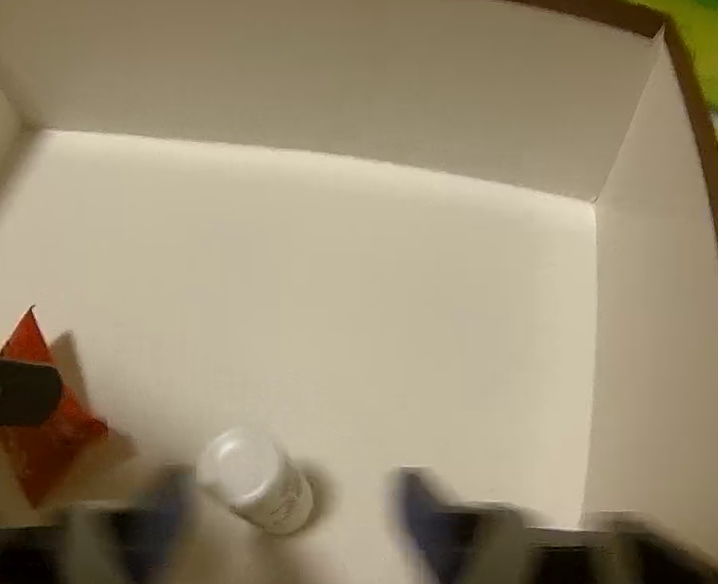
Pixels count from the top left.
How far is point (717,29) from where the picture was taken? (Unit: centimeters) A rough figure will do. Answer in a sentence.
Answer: The z-distance from the camera to point (717,29) is 29 centimeters.
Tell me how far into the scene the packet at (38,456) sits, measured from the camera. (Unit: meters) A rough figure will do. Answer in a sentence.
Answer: Seen from the camera, the packet at (38,456) lies at a depth of 0.21 meters.
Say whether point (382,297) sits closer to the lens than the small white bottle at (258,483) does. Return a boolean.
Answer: False
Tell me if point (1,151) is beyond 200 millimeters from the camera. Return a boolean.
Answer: True
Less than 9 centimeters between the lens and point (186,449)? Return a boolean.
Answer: False
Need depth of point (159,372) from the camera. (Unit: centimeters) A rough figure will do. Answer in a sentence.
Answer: The estimated depth of point (159,372) from the camera is 24 centimeters.
